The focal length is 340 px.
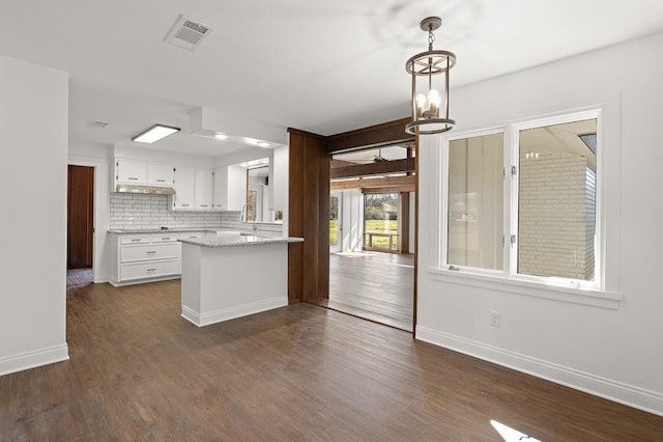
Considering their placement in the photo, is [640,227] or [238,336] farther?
[238,336]

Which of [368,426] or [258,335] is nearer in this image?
[368,426]

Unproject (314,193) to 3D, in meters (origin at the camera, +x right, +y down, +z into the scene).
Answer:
(-0.26, -0.41, 5.12)

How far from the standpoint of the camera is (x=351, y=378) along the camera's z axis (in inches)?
105

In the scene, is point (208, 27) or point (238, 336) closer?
point (208, 27)

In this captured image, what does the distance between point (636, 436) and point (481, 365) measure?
41.2 inches

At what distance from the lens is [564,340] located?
2619 mm

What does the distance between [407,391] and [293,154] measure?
135 inches

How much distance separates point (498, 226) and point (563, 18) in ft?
5.39

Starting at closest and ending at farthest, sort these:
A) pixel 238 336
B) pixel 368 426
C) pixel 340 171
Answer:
pixel 368 426 → pixel 238 336 → pixel 340 171

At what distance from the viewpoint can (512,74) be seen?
9.49ft

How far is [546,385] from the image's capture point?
8.49ft

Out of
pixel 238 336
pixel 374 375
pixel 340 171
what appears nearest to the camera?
pixel 374 375

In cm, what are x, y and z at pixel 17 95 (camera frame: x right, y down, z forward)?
(-250, -99, 270)

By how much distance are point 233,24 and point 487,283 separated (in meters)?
2.85

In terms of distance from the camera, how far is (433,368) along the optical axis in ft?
9.35

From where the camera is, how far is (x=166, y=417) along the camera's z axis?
2135 millimetres

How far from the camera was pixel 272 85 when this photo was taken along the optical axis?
10.6ft

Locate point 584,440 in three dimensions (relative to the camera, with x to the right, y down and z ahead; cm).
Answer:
(146, 126, 196)

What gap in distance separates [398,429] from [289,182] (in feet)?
11.3

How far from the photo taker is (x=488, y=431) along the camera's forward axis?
204cm

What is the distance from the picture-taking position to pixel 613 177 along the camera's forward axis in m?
2.43

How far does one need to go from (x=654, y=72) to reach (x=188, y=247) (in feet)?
15.1
